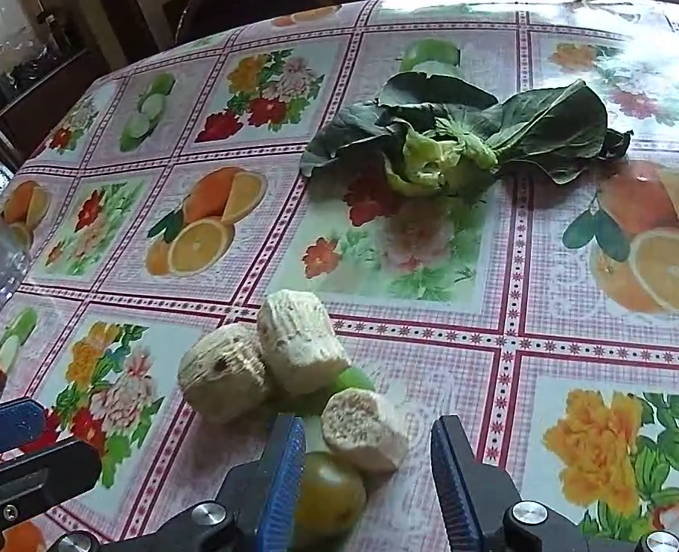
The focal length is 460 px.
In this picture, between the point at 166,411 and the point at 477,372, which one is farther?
the point at 166,411

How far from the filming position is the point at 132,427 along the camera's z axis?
7.25 inches

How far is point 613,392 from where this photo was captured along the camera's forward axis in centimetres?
13.6

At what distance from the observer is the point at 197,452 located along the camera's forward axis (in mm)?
167

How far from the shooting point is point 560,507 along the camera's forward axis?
4.60 inches

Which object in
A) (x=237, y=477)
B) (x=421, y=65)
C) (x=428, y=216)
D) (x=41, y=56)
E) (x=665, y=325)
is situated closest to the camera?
(x=237, y=477)

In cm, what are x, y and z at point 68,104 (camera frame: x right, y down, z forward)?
(-89.7, -57.7, 124.7)

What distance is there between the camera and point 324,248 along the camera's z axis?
0.225 meters

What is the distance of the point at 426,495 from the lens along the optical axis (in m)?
0.133

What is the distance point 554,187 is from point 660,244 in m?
0.060

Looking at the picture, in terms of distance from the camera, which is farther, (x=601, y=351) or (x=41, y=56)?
(x=41, y=56)

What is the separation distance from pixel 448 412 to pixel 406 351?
31 millimetres

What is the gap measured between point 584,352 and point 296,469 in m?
0.112

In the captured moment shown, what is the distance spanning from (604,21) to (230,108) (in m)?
0.293

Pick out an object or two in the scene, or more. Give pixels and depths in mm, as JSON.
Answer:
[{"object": "yellow-green round fruit", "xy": [331, 497], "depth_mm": 122}, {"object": "leafy green vegetable", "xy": [458, 139], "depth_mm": 205}]

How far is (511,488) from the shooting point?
0.084 metres

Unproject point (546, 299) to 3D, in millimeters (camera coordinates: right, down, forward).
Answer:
(82, 8, 169)

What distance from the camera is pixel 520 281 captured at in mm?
179
